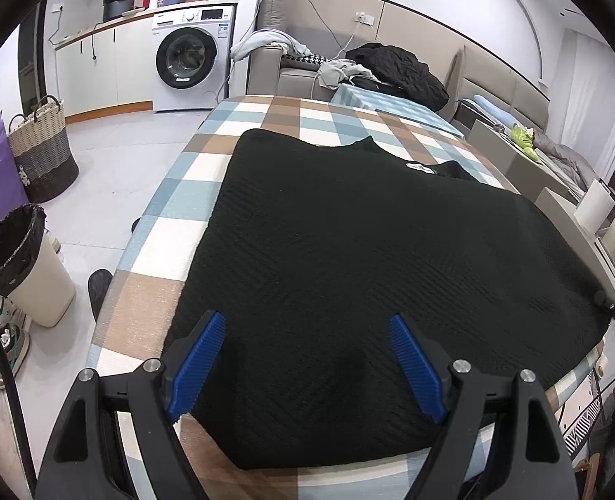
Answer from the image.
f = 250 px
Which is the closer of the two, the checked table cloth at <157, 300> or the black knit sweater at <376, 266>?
checked table cloth
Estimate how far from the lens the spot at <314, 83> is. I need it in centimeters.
162.2
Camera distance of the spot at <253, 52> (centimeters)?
145.6
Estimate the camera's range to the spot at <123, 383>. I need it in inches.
2.4
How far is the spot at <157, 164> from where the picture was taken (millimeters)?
1334
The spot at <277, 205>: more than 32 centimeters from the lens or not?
Nope
